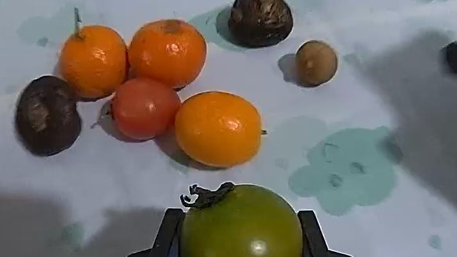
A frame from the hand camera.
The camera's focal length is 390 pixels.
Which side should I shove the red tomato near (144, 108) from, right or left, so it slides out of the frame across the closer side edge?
Right
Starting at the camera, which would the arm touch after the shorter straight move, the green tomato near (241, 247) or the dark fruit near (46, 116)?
The green tomato
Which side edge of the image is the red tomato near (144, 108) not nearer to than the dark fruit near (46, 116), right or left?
Left
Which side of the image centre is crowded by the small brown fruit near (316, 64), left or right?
Right
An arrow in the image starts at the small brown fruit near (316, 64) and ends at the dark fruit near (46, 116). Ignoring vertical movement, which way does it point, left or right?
Left
